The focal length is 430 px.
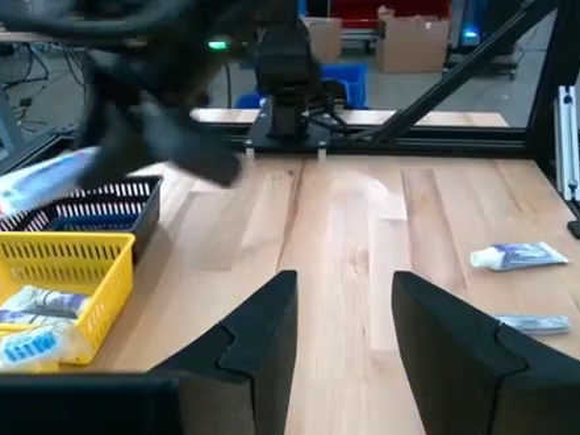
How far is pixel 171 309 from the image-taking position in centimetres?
39.2

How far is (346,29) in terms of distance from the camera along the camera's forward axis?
4.223m

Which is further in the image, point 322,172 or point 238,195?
point 322,172

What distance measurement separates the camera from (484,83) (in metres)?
3.448

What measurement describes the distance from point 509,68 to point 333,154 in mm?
3855

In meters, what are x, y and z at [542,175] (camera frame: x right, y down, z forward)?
(0.346, -0.058, 0.565)

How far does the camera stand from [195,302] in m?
0.398

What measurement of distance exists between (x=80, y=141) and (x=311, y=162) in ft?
1.225

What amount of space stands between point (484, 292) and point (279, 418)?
0.361m

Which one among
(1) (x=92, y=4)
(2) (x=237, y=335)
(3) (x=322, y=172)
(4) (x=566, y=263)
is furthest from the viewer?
(3) (x=322, y=172)

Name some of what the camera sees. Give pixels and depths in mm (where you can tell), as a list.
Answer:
- dark basket (96, 208): 510 mm
- yellow bin (9, 288): 421 mm
- tube (23, 187)

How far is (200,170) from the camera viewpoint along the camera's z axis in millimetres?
228

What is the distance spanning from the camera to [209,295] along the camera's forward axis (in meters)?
0.405

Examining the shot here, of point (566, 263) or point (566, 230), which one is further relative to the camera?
point (566, 230)

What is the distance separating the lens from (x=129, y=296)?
410 millimetres

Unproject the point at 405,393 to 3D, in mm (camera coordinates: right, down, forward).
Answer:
(85, 130, 308)

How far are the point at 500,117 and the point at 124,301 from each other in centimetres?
66.7

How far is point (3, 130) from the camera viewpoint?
2.675 metres
